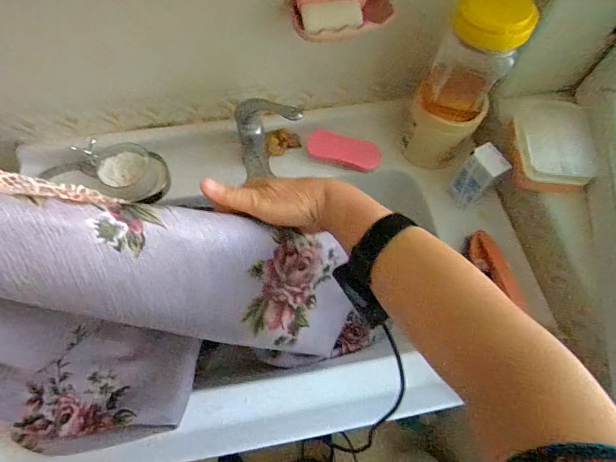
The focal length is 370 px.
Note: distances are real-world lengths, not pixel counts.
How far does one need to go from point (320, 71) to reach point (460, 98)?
235 mm

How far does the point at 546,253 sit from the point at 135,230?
580 mm

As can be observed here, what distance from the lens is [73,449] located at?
18.26 inches

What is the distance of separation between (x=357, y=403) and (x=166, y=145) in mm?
519

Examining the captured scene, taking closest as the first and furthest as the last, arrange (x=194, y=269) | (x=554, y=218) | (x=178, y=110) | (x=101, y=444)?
(x=194, y=269) < (x=101, y=444) < (x=554, y=218) < (x=178, y=110)

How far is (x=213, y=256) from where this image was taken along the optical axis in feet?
0.975

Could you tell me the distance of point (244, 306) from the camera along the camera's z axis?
0.350 m

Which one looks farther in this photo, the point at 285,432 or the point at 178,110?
the point at 178,110

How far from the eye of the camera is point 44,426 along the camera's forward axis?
414 millimetres

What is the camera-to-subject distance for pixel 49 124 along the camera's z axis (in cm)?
59.4

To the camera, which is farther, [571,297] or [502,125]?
[502,125]

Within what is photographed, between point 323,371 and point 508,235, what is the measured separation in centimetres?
36.7

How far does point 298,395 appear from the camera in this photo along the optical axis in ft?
1.682

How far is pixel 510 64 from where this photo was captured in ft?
1.500

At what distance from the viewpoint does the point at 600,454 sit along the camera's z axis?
175mm

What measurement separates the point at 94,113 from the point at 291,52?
0.334m

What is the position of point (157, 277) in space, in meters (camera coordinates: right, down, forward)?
(-0.109, 0.034, 0.266)

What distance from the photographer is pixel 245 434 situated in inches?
19.19

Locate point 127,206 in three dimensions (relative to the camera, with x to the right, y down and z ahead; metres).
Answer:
(-0.120, -0.016, 0.244)

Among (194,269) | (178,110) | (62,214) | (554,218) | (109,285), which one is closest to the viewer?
(62,214)

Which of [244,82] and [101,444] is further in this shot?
[244,82]

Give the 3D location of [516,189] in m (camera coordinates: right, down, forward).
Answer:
(0.330, -0.066, 0.583)

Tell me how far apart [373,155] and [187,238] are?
1.469ft
